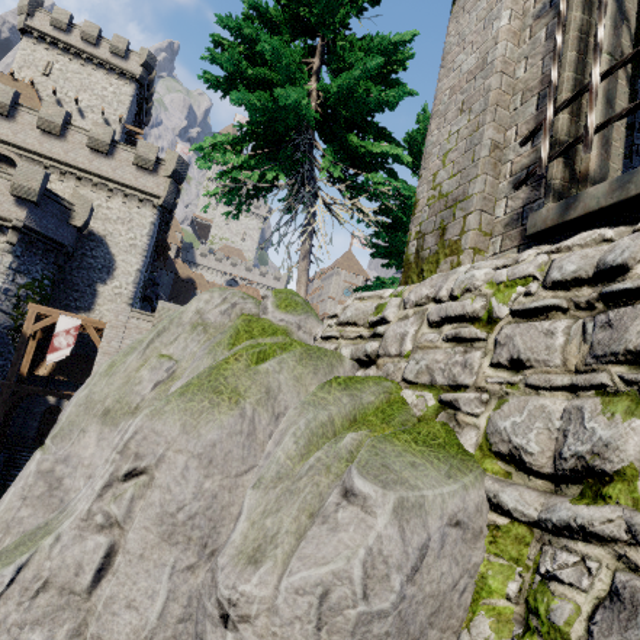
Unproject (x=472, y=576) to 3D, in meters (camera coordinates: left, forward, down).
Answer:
(-0.80, 2.37, 1.36)

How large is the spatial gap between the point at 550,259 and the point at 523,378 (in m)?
0.93

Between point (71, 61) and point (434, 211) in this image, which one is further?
point (71, 61)

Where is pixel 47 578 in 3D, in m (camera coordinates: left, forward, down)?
(1.60, 2.70, 1.52)

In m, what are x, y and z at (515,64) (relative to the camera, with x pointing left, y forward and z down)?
(-1.97, 4.74, -2.55)

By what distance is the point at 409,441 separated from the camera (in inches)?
107

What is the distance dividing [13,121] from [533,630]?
3852cm

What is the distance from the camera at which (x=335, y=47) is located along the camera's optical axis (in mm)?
11930

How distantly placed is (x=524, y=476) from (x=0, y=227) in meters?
31.5

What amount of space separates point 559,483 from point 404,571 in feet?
3.12

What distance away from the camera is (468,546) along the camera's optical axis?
237 centimetres

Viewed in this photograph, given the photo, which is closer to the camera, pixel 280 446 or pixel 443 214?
pixel 280 446

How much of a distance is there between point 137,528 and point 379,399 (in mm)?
1823

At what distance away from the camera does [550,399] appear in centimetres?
254

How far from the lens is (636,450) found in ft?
6.46

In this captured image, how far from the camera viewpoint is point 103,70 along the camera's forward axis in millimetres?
46163

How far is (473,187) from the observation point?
4428 millimetres

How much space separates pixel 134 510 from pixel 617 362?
9.57 ft

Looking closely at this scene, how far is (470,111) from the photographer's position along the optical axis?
16.0ft

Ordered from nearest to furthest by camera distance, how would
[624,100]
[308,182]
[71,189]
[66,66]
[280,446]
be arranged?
1. [280,446]
2. [624,100]
3. [308,182]
4. [71,189]
5. [66,66]

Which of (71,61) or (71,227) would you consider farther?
(71,61)

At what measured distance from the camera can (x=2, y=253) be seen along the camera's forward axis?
26.7m

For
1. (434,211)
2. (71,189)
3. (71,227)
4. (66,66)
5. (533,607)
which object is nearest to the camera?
(533,607)
